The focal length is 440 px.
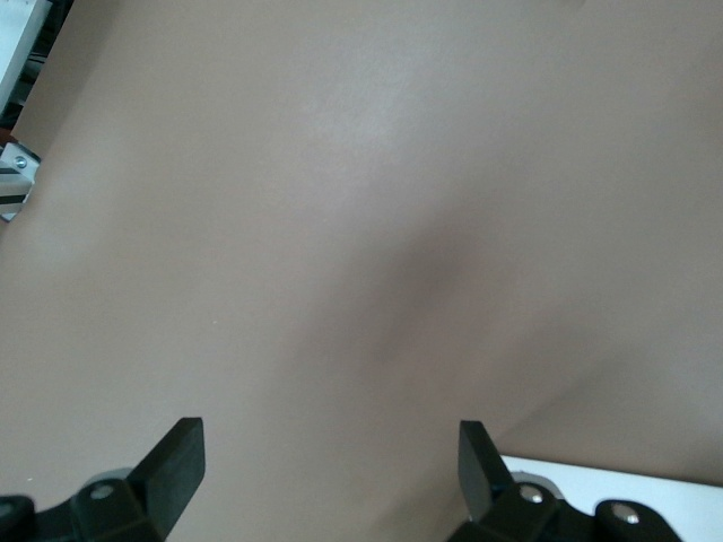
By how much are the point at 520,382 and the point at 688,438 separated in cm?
20.0

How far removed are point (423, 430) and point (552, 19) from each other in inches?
17.04

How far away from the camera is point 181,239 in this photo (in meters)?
0.46

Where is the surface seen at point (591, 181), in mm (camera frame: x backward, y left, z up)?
(-422, -220, 89)

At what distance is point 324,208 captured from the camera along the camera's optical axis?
0.44 metres

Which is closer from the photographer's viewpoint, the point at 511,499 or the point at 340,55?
the point at 511,499

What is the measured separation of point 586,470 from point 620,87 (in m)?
0.40

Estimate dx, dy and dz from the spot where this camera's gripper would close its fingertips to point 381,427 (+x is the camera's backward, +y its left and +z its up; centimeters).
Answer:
(-33.1, -3.0, -11.6)

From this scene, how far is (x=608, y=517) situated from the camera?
95 millimetres

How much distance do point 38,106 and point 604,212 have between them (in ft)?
1.88

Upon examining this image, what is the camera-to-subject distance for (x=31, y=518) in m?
0.10

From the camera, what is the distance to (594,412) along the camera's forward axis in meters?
0.48

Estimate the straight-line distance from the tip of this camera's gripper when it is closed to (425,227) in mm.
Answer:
305

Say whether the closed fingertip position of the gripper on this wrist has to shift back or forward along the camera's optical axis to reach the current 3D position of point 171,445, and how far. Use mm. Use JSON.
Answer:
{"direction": "back", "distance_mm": 35}

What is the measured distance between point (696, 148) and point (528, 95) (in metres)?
0.17

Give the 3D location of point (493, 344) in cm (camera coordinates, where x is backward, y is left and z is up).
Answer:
(-46.6, -13.7, -7.7)

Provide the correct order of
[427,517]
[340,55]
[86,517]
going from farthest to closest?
[427,517], [340,55], [86,517]

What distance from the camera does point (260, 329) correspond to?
47.6cm

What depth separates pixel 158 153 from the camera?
0.44 m

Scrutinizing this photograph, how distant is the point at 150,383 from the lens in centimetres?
49.8

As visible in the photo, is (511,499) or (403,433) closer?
(511,499)

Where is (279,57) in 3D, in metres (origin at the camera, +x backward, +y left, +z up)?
(-0.411, 0.080, 0.204)

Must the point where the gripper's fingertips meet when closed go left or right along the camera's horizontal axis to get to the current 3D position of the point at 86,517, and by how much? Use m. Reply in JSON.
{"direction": "left", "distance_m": 0.052}

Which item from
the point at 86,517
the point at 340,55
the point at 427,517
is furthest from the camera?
the point at 427,517

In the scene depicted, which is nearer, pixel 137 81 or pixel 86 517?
pixel 86 517

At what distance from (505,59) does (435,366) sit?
0.31m

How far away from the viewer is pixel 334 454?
0.51 meters
